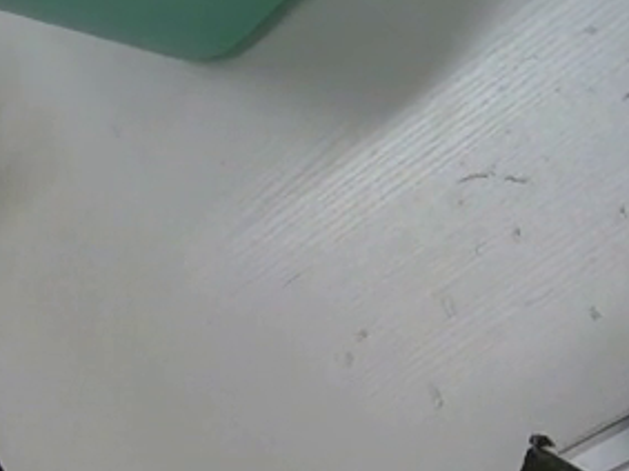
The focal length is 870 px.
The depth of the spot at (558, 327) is 43.7 centimeters.
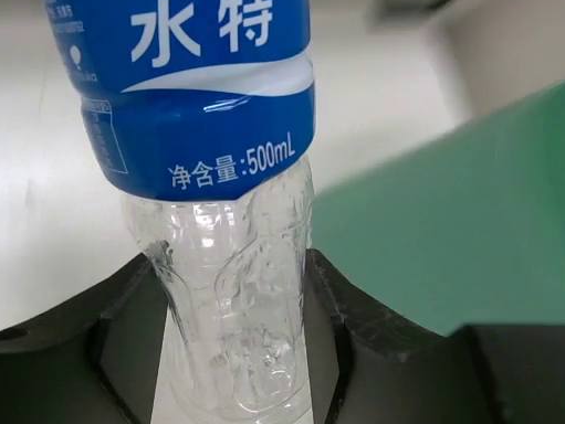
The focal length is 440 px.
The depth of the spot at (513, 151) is 28.4 centimeters.
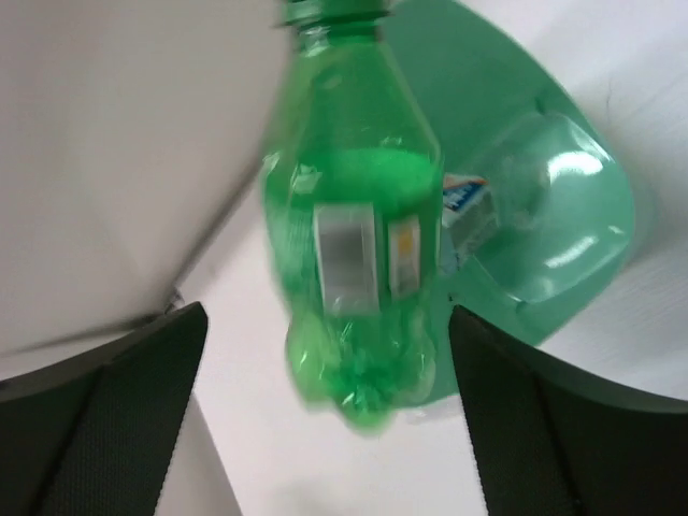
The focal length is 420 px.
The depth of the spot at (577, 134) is 39.1 centimeters.
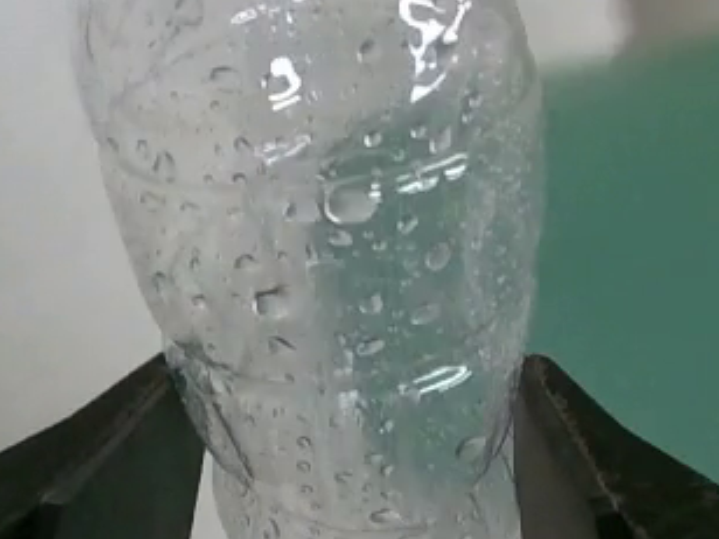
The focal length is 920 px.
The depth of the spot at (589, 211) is 31.8 centimeters.
